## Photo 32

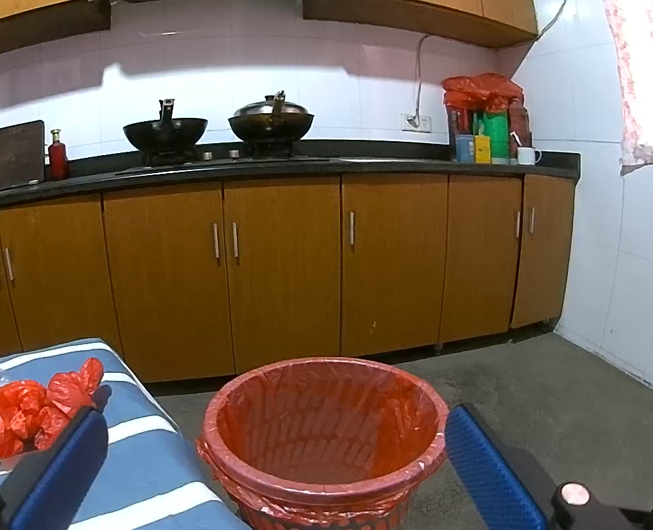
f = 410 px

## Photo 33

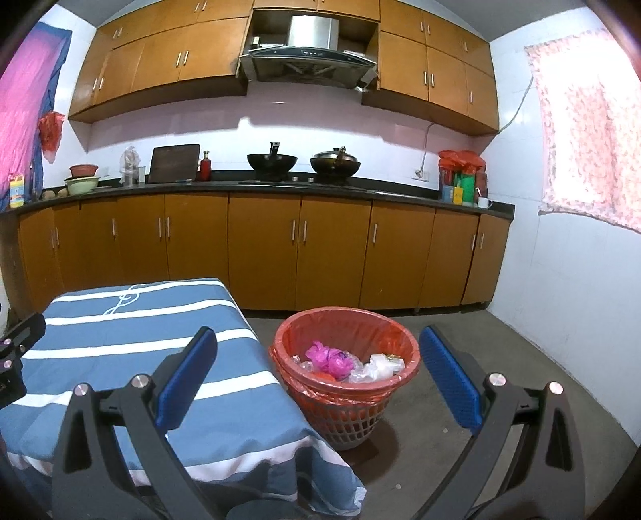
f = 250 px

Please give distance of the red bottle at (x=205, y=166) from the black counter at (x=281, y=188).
~0.78 m
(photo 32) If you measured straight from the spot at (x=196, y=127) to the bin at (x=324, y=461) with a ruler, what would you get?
~1.19 m
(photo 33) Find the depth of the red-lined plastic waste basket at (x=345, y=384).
~0.33 m
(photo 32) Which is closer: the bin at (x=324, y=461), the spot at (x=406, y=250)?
the bin at (x=324, y=461)
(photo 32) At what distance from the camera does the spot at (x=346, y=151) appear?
~1.86 m
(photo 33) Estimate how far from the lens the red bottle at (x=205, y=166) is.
~1.55 m
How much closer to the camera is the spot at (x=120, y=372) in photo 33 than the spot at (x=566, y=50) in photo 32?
1.24 m
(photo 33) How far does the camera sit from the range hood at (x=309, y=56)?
~1.10 m
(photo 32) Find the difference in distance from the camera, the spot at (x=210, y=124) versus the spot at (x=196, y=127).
~0.33 m
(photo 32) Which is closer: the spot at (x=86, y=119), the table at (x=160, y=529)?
the table at (x=160, y=529)
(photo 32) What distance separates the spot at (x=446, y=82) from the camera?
~1.90 m
